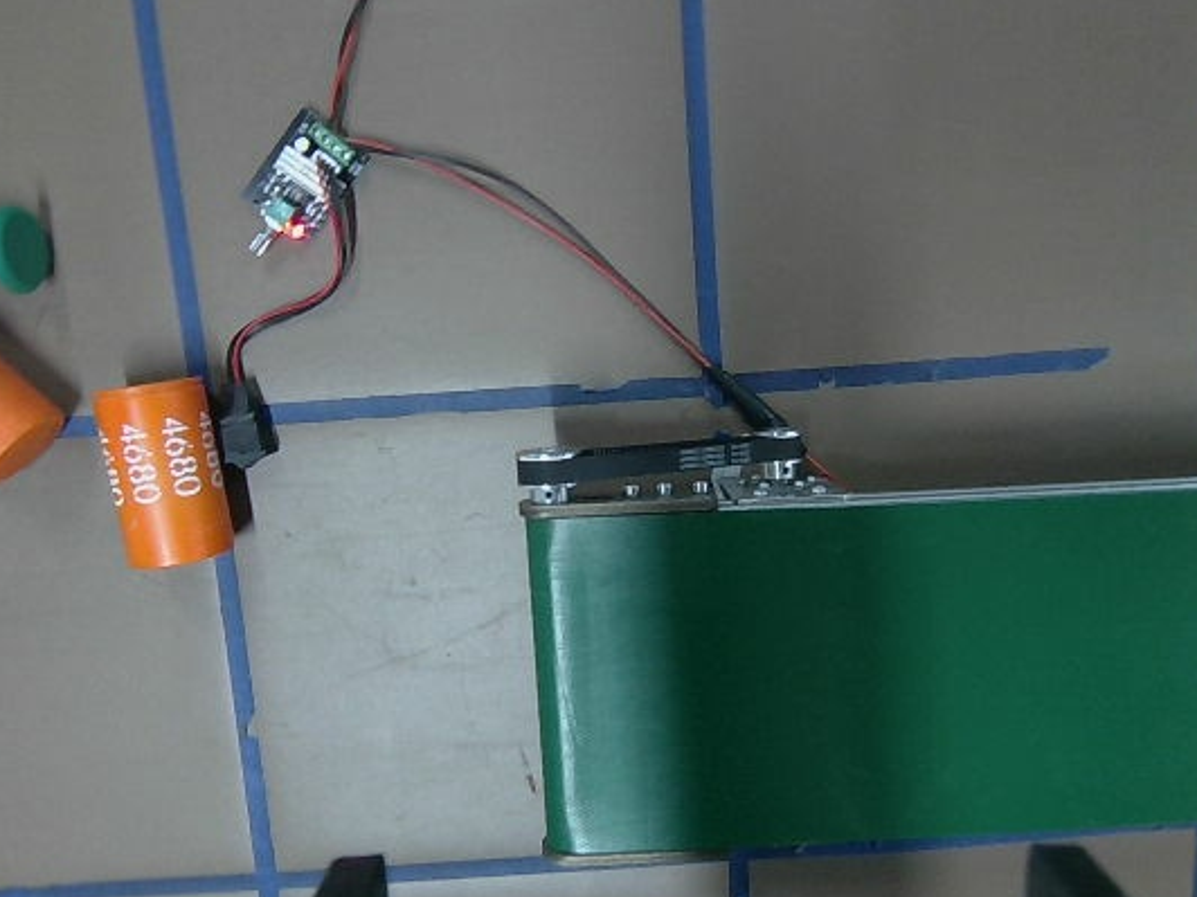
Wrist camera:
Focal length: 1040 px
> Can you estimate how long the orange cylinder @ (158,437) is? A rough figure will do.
I make the orange cylinder @ (158,437) about 8 cm.
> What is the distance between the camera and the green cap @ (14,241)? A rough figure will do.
Maybe 45 cm.
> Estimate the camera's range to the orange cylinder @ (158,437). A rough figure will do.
Roughly 45 cm.
